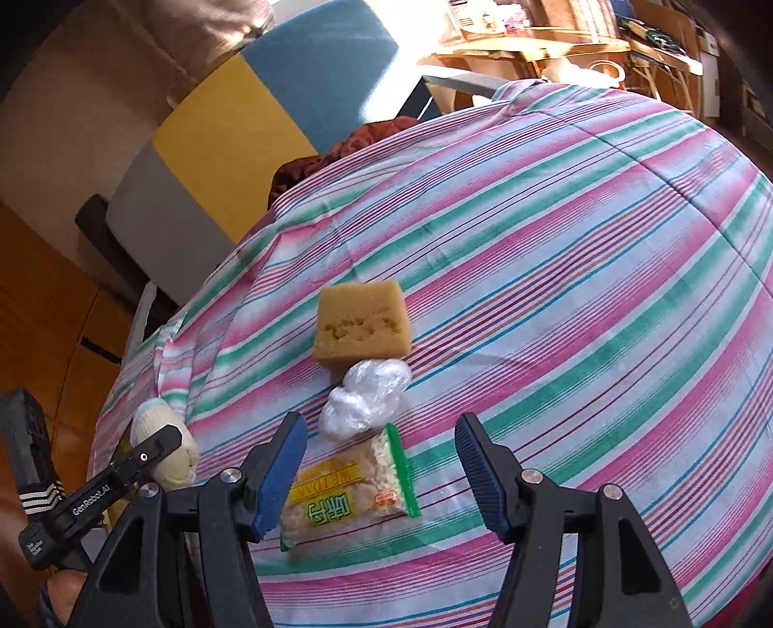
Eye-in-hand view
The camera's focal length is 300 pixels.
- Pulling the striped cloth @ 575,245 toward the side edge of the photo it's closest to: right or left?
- Right
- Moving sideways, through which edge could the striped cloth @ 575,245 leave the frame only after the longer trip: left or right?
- Left
